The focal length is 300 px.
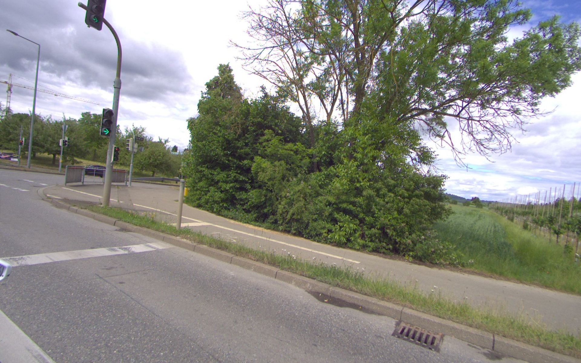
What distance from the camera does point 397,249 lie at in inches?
409

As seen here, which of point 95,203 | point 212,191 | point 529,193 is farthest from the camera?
point 529,193

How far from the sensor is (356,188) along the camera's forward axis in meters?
11.0

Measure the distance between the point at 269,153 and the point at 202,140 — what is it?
4.85m

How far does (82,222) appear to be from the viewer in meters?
7.54

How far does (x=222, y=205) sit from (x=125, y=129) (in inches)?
1725

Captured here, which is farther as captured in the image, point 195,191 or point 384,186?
point 195,191

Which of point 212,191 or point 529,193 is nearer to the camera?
point 212,191

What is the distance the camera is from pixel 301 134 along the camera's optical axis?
15.3m

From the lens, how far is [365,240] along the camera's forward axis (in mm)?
10561

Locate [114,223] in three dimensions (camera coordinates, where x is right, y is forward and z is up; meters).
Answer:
(-4.50, 7.56, -0.83)

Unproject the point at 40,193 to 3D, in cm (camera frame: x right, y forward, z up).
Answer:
(-1008, 1198, -13)

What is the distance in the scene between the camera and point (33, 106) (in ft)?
82.3

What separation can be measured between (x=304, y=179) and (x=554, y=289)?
8.12 metres

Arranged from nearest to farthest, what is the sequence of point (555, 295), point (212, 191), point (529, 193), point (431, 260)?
point (555, 295) → point (431, 260) → point (212, 191) → point (529, 193)

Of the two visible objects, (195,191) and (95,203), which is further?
(195,191)

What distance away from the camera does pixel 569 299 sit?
24.9ft

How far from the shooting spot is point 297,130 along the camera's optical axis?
52.6 feet

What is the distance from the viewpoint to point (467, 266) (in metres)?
9.54

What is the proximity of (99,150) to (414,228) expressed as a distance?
5453 centimetres

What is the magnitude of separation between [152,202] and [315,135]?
842 cm

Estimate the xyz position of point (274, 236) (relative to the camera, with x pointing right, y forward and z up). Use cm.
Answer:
(-59, 1013, -152)

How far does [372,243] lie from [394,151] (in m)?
3.17
